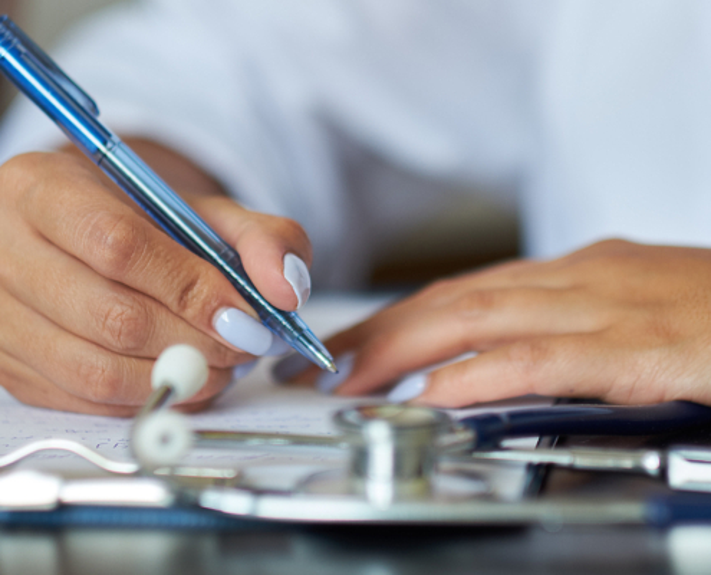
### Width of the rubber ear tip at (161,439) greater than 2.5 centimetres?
no

